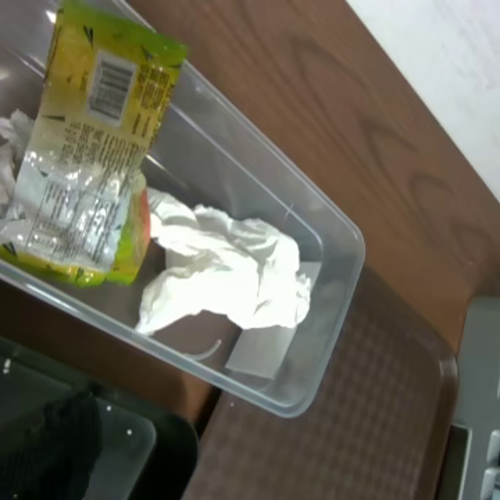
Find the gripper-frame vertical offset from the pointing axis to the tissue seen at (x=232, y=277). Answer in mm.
68 millimeters down
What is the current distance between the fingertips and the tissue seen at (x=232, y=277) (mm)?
197 millimeters
